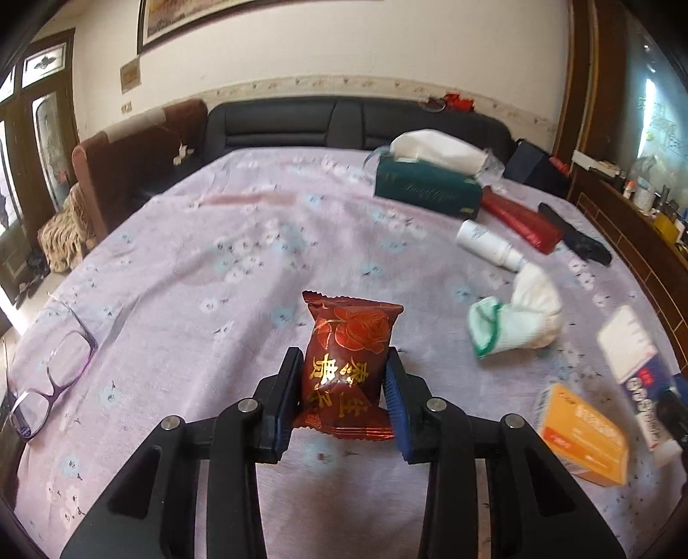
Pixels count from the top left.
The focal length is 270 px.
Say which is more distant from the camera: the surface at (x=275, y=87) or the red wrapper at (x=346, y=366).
The surface at (x=275, y=87)

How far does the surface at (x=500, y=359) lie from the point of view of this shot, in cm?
16.8 cm

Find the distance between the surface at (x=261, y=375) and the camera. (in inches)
6.1 in

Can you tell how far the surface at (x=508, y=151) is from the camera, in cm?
104.3 cm

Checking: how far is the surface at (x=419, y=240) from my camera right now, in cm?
27.2 cm

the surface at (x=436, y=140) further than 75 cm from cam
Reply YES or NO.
NO

